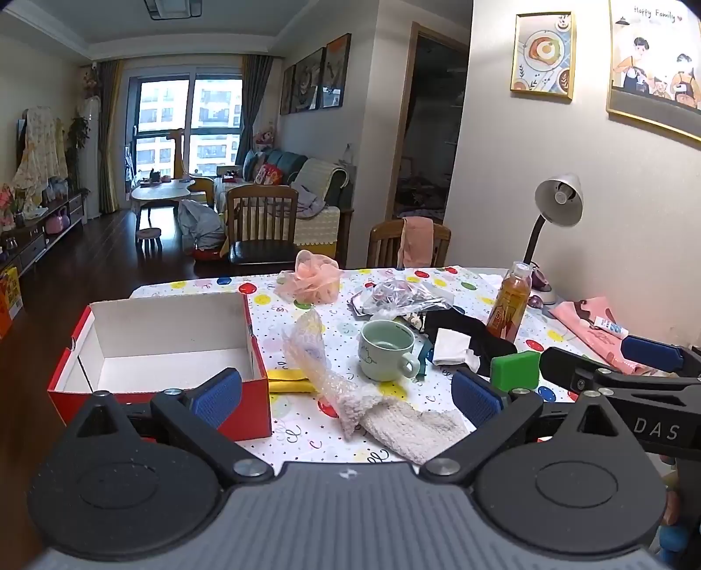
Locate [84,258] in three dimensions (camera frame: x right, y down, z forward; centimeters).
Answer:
(-251.8, -33.9, 240.9)

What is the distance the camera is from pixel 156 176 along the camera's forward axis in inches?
134.41

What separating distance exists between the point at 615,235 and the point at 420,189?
321.1cm

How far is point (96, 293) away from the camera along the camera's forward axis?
1.927 metres

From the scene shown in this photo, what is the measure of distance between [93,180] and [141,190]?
123.9 centimetres

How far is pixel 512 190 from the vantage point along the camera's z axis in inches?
45.11

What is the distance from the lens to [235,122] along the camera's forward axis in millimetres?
4271

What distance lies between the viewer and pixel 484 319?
753 millimetres

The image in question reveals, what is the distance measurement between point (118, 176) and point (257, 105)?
2.312 m

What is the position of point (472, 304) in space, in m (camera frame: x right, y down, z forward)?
(0.329, 0.027, 0.822)

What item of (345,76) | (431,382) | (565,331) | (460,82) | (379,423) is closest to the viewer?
(379,423)

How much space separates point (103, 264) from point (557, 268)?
127.61 inches

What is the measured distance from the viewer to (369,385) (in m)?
0.500

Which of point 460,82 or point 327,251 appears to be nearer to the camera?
point 327,251

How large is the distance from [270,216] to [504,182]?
1403 mm

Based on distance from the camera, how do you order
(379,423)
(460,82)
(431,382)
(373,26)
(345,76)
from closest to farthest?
(379,423) < (431,382) < (373,26) < (345,76) < (460,82)

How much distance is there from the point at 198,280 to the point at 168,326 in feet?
0.955

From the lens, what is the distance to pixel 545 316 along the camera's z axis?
80.8 centimetres

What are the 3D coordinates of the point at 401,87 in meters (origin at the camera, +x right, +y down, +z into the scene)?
(0.413, -1.541, 2.097)

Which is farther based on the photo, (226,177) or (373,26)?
(226,177)

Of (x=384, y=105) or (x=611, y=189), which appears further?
(x=384, y=105)

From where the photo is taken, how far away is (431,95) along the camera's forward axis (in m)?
3.630

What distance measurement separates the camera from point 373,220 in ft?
8.309
